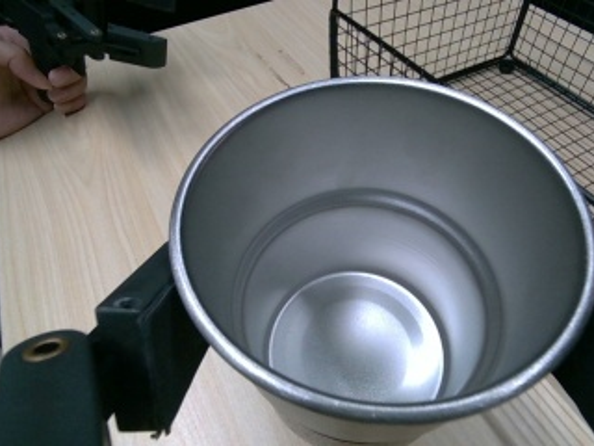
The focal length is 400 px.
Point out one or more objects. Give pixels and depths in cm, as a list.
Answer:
- cup (370, 305): 12.7 cm

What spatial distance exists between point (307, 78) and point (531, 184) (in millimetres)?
355

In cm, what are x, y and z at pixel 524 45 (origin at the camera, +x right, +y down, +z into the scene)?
(24.3, -18.9, 41.1)

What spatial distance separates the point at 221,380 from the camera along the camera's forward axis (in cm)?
22.6

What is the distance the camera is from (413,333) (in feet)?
0.390

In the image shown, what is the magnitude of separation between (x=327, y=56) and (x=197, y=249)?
397 millimetres

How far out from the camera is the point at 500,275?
8.8 centimetres

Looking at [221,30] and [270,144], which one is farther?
[221,30]

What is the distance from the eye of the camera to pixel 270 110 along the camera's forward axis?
85 mm

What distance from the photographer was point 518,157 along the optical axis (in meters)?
0.077

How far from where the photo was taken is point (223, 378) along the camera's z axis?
8.92 inches

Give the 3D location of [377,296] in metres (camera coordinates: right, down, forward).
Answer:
(0.026, 0.024, 0.128)

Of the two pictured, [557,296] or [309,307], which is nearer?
[557,296]

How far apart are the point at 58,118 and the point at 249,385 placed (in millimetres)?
317

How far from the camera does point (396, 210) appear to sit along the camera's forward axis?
0.360ft

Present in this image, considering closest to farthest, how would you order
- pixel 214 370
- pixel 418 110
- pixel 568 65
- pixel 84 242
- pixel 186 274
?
pixel 186 274 → pixel 418 110 → pixel 214 370 → pixel 84 242 → pixel 568 65

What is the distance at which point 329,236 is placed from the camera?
0.119m

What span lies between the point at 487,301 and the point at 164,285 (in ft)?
0.238
